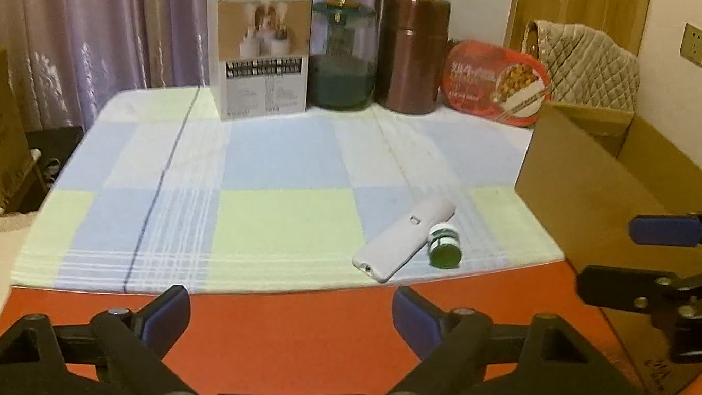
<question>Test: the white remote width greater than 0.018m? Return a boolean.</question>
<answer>True</answer>
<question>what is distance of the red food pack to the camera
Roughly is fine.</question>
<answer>0.58m.</answer>
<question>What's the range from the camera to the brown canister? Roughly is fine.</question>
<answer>0.51m.</answer>
